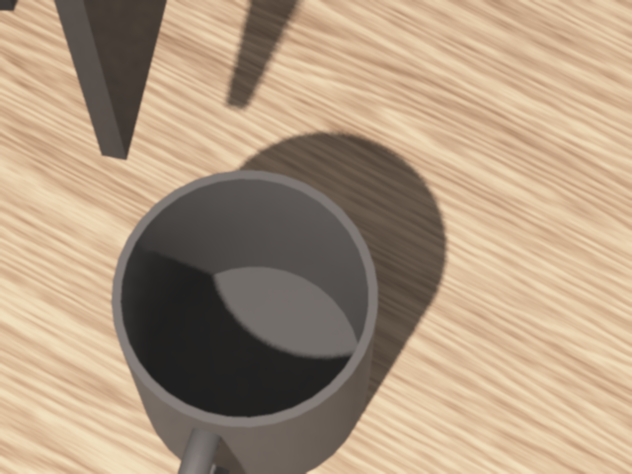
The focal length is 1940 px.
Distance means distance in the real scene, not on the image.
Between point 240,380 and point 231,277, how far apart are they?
0.04 m

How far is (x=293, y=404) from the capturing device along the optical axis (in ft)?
2.32

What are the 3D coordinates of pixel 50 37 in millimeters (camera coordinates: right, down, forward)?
(-103, -78, 755)

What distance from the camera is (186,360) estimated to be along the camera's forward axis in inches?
28.04

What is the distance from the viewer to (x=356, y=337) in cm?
71.0

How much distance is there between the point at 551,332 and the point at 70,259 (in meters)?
0.18

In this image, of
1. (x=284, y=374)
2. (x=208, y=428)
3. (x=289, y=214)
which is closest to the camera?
(x=208, y=428)

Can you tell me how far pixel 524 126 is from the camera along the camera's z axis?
2.441 ft

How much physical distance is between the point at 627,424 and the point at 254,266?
14.9cm

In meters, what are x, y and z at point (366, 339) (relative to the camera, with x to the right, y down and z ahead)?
(0.016, 0.032, 0.612)

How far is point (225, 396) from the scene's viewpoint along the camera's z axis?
2.323ft

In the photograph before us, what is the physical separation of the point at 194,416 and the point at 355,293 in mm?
92

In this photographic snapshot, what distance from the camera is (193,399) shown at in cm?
70.8

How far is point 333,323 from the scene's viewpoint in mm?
716

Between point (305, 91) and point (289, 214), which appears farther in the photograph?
point (305, 91)

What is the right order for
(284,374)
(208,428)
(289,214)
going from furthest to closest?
(284,374) > (289,214) > (208,428)

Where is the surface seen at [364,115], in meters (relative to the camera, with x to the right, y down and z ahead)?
(0.019, -0.047, 0.746)

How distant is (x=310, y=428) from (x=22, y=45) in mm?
215

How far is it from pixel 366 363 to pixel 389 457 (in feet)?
0.26

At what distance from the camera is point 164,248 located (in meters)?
0.66

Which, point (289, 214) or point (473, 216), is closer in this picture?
point (289, 214)

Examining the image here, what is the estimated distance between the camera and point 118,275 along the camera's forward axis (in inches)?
24.32

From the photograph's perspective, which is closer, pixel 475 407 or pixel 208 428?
pixel 208 428
